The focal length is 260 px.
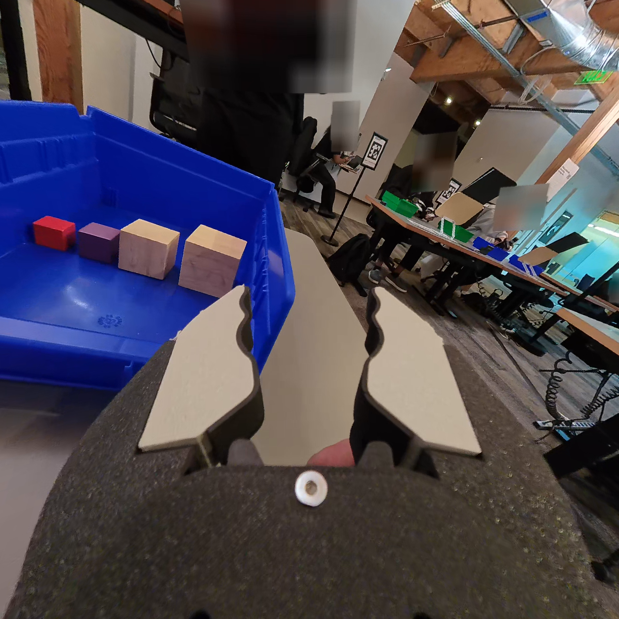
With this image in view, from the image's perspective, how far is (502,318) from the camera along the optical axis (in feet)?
10.193

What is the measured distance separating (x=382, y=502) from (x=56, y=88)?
2949 millimetres

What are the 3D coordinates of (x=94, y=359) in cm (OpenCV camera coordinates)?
(-10.4, 2.4, 12.5)

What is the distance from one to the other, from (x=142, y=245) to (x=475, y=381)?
0.271 m

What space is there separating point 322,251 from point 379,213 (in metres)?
0.790

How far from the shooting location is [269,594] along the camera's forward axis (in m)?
0.038

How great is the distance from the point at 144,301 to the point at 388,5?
507.1 centimetres

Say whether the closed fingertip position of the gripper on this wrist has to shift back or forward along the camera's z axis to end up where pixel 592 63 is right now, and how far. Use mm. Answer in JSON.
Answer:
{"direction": "forward", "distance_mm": 2553}

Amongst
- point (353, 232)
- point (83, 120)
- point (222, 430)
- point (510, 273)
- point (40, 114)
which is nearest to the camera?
point (222, 430)

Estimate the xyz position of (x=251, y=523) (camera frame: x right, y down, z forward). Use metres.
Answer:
(-0.010, 0.037, 0.045)

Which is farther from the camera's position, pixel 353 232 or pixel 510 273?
pixel 353 232

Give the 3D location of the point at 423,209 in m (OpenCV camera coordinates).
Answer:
(1.145, -1.006, 2.601)

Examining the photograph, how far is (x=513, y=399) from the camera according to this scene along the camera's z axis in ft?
6.328

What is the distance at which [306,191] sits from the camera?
4.202 meters

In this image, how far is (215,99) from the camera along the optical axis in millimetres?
982

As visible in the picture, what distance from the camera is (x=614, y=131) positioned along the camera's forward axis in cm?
472.9

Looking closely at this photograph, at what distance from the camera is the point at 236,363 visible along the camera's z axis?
3.16 inches

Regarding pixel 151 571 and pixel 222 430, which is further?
pixel 222 430

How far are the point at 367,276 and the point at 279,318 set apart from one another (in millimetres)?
2759

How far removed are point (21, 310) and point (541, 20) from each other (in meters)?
4.339

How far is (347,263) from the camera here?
7.587 feet

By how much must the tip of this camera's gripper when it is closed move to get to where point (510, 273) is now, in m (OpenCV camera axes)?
(2.039, -0.358, 2.492)

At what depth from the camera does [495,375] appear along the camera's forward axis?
2126 millimetres

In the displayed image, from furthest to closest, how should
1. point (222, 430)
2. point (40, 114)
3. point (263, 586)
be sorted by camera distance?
point (40, 114), point (222, 430), point (263, 586)

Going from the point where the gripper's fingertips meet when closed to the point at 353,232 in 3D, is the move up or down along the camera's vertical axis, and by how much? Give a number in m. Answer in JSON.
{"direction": "up", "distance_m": 1.231}

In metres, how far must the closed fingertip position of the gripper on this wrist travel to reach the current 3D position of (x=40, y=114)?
0.286
